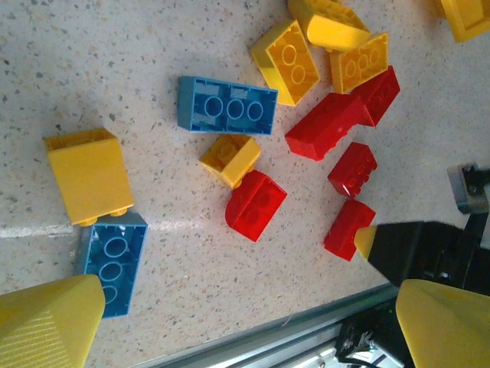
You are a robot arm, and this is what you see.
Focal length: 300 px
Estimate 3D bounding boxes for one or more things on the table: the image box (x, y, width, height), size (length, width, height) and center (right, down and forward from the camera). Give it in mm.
- blue toy brick: [178, 76, 100, 59], [64, 32, 24], [-13, -51, 198] mm

